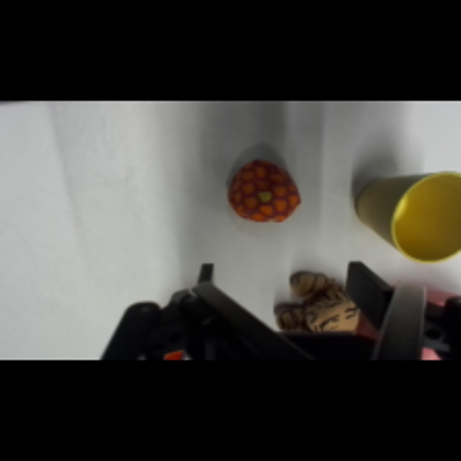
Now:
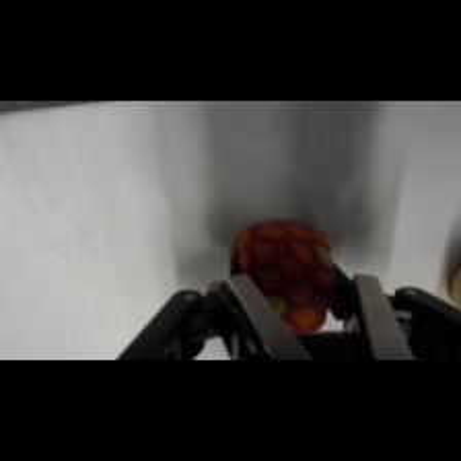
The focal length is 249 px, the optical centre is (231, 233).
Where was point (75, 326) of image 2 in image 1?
[115, 243]
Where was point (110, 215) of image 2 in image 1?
[147, 161]
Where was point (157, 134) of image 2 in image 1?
[180, 111]
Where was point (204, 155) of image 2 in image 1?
[208, 124]
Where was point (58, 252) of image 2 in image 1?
[110, 187]
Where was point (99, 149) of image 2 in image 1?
[145, 119]
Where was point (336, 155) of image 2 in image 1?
[283, 125]
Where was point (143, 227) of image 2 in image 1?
[168, 170]
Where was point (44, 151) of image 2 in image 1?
[110, 120]
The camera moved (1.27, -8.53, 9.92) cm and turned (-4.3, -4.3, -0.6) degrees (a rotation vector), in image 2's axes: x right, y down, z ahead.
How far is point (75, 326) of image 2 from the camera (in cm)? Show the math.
Same point in image 1: (115, 243)
Lens distortion: small
With the camera's turn undone = (115, 243) rotated by (4.3, 4.3, 0.6) degrees = (137, 223)
Disparity in y = 223 - 326 = -103 px
Pixels from centre = 223 - 233 = -10 px
Depth = (focal length × move down - pixels from centre × move ahead) / disparity = (249 × (-8.53) - (-10) × 9.92) / (-103) = (-2123.97 - (-99.2)) / (-103) = -2024.77 / (-103) = 19.7 cm
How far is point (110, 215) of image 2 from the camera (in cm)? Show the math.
Same point in image 1: (147, 161)
Lens distortion: small
With the camera's turn undone = (147, 161) rotated by (4.3, 4.3, 0.6) degrees = (166, 141)
Disparity in y = 141 - 215 = -74 px
Pixels from centre = 141 - 233 = -92 px
Depth = (focal length × move down - pixels from centre × move ahead) / disparity = (249 × (-8.53) - (-92) × 9.92) / (-74) = (-2123.97 - (-912.64)) / (-74) = -1211.33 / (-74) = 16.4 cm
